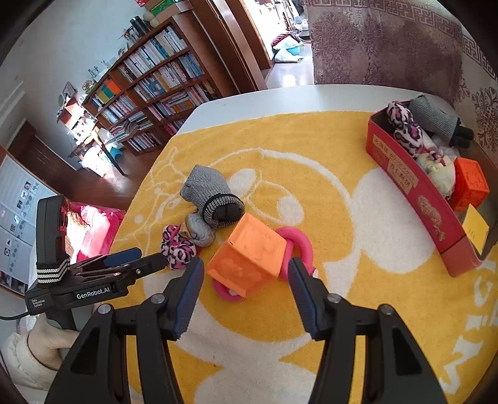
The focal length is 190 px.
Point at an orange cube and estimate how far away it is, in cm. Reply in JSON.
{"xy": [248, 260], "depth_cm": 15.7}
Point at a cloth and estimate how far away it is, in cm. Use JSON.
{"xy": [249, 351], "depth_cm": 17.2}
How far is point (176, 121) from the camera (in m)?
1.51
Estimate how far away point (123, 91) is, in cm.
119.1
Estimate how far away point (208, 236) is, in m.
0.24
